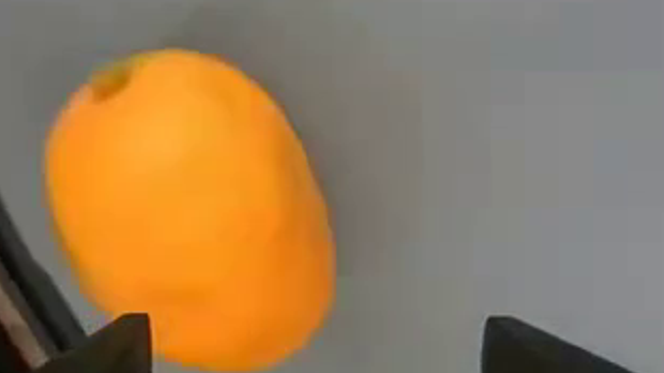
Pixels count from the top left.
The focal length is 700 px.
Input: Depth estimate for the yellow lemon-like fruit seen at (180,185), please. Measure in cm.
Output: Close to 12.8 centimetres.
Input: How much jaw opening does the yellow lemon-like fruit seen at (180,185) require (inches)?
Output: Somewhere near 2.1 inches.
